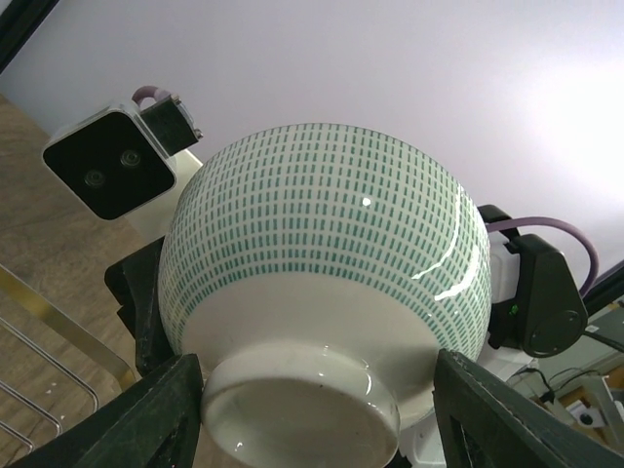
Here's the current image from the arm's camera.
Nearer to camera: the spot at pixel <227, 387>, or the spot at pixel <496, 66>?
The spot at pixel <227, 387>
Work out which of the spot at pixel <393, 83> and the spot at pixel <174, 163> is closer to the camera.
The spot at pixel <174, 163>
Checking: how far is the spot at pixel <29, 32> from my camera right now?
0.563 meters
Depth reading at the spot at pixel <174, 257>?
0.103 meters
is the spot at pixel <312, 448> closer than 0.24 meters to the camera
Yes
